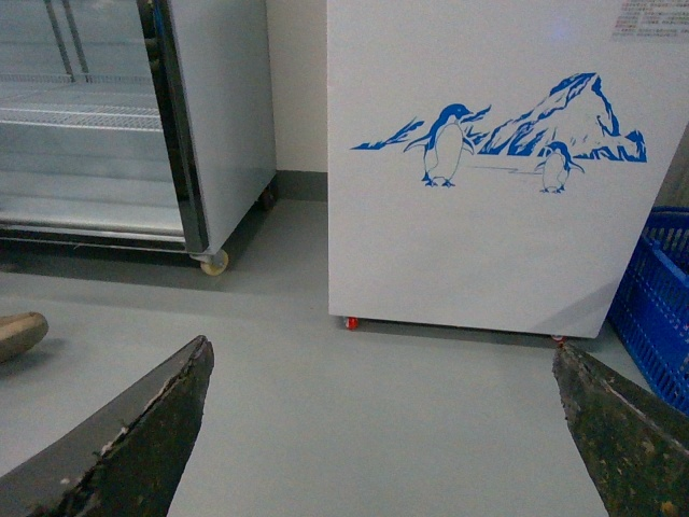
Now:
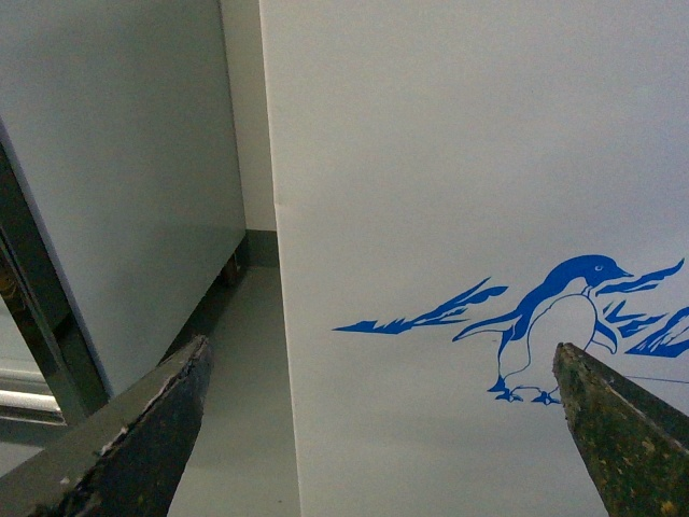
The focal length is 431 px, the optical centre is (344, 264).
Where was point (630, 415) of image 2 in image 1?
on the gripper
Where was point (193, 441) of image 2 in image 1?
on the gripper
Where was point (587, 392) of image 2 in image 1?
on the gripper
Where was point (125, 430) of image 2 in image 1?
on the gripper
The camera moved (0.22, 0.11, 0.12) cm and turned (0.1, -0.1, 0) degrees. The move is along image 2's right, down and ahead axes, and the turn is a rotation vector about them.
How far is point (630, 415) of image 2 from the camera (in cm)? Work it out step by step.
Match in image 1: it moves with the camera, so can't triangulate
Estimated depth ≈ 7.6 cm
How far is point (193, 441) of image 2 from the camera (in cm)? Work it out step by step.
Match in image 1: it moves with the camera, so can't triangulate
Estimated depth ≈ 9.1 cm
